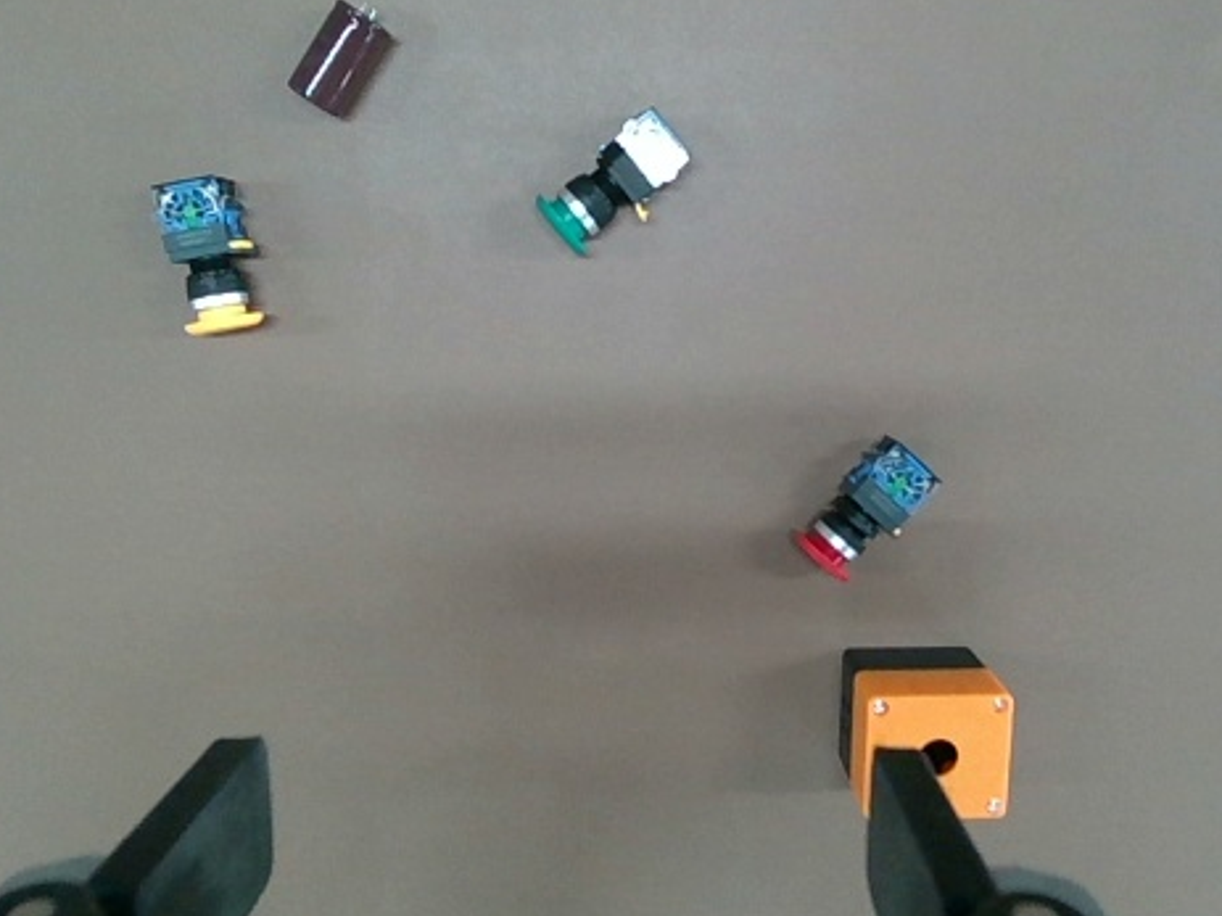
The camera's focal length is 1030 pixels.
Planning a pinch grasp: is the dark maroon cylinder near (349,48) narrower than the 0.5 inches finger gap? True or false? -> False.
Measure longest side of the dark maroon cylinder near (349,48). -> Approximately 2.2 inches.
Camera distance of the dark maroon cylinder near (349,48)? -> Approximately 20.0 inches.
